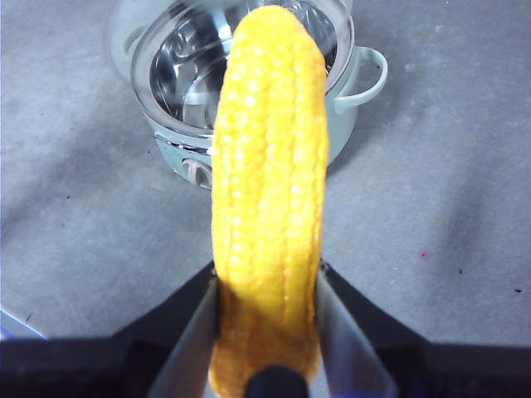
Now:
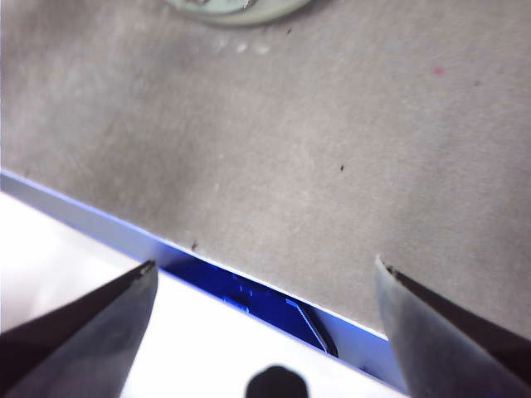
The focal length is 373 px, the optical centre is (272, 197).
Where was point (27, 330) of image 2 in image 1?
on the gripper
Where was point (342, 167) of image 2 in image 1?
hidden
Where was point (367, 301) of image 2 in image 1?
out of view
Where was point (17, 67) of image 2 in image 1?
[39, 211]
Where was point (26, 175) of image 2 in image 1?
[27, 319]
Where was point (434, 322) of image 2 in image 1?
on the gripper
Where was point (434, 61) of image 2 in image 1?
[417, 245]
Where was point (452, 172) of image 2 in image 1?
hidden
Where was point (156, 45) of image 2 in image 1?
[168, 203]
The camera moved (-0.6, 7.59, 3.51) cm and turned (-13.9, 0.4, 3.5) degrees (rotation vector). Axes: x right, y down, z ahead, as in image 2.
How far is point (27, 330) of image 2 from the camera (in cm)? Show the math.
In image 1: it moves with the camera, so can't triangulate
Estimated depth ≈ 8.1 cm
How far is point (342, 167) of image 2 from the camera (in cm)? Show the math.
In image 1: hidden, so can't triangulate
Estimated depth ≈ 36.0 cm
